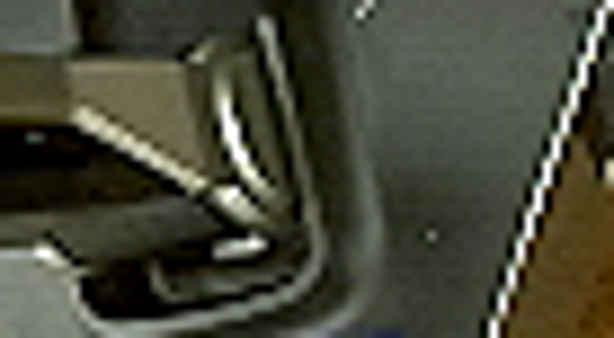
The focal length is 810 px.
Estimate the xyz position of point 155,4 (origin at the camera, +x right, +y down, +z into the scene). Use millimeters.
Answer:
(-116, -129, 659)

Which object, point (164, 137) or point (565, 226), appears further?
point (565, 226)

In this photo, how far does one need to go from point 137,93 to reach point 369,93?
14.9 centimetres

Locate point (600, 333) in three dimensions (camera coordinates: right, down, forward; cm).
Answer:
(27.8, 15.7, 73.0)

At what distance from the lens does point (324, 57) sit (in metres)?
0.52

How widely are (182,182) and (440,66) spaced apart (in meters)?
0.17

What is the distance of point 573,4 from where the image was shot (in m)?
0.45

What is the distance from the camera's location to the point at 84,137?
0.43 m

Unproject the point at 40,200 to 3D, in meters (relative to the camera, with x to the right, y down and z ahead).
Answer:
(-0.122, 0.015, 0.391)

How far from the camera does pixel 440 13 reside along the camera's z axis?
0.49 m

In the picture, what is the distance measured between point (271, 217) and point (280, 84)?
0.08 m

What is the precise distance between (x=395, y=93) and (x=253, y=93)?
0.289 ft

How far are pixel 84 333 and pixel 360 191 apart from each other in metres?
0.27

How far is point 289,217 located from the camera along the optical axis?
0.49 meters

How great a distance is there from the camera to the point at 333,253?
49.1 cm

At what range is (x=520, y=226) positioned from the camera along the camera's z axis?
450 mm

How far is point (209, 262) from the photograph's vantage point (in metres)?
0.62

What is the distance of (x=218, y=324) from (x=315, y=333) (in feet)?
0.23

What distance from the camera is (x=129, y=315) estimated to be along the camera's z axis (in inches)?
23.37
